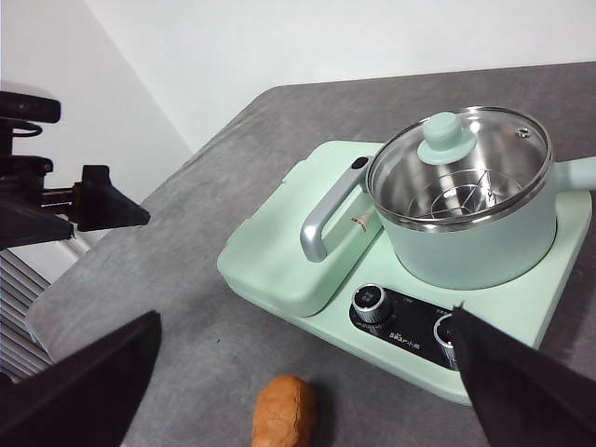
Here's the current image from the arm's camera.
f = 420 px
Along the camera's viewing axis, the lid located at (462, 168) is 356 mm out.
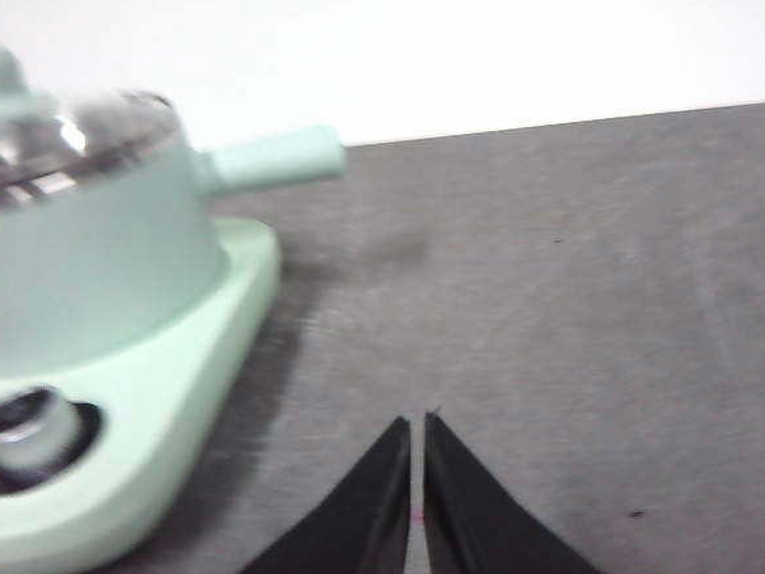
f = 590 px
Along the camera's viewing axis, the lid is 281 mm out.
